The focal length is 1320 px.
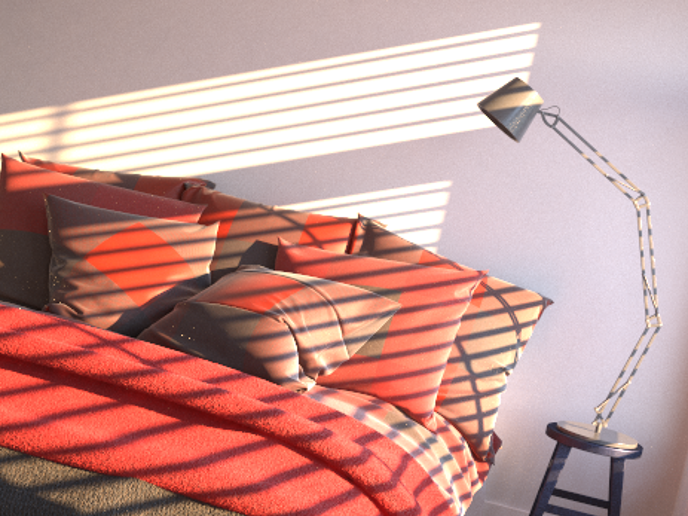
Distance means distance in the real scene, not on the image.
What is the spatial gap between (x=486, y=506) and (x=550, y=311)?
2.54ft

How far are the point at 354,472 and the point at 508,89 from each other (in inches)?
69.2

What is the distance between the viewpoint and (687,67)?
4750 mm

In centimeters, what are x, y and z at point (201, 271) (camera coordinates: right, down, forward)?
(-49, 5, 452)

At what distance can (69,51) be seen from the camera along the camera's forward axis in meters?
5.25

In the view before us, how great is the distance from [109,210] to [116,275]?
321 millimetres

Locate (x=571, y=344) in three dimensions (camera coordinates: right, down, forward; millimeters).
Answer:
(847, 321, 4869)

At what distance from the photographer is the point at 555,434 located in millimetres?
4392

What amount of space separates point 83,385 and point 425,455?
1.13m

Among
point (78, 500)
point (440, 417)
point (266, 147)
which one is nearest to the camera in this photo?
point (78, 500)

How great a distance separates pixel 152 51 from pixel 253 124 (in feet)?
1.64

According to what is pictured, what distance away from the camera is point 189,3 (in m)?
5.14

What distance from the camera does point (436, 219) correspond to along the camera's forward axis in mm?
4963

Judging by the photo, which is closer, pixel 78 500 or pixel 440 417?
pixel 78 500

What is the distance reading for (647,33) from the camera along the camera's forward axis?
15.7 feet

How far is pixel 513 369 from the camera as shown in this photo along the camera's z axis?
462 cm

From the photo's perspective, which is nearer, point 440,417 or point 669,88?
point 440,417

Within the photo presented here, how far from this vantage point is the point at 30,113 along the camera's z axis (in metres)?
5.29

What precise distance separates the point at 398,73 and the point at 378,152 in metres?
0.31

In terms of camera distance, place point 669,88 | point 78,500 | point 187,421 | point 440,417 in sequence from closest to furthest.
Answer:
1. point 78,500
2. point 187,421
3. point 440,417
4. point 669,88

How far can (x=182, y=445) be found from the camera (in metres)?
2.97

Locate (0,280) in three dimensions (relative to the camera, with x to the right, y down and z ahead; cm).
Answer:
(-115, 8, 448)
